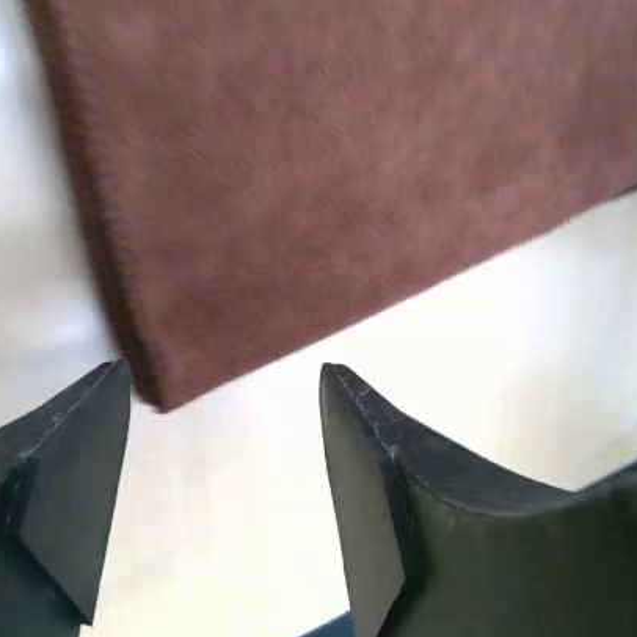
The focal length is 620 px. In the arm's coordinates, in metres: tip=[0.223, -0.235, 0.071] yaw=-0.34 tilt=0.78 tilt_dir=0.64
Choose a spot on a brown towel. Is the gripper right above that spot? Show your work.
Brown towel: at (317, 118)
Where the gripper would land: (153, 325)
Offset right in the picture ≈ 0.064 m
Offset up in the picture ≈ 0.063 m
Picture right, in the arm's axes = (cos(yaw), sin(yaw)) = (cos(-0.34), sin(-0.34)) = (0.943, -0.333)
Picture up, in the arm's axes = (-sin(yaw), cos(yaw)) = (0.333, 0.943)
Move = offset right · picture right + offset up · picture up = 0.064 · (0.943, -0.333) + 0.063 · (0.333, 0.943) = (0.081, 0.038) m
Goal = tip + move = (0.223, -0.235) + (0.081, 0.038) = (0.304, -0.197) m
Length of the move = √(0.081² + 0.038²) = 0.089 m
Lined up (within 0.02 m)? 0.089 ≥ 0.02, so no
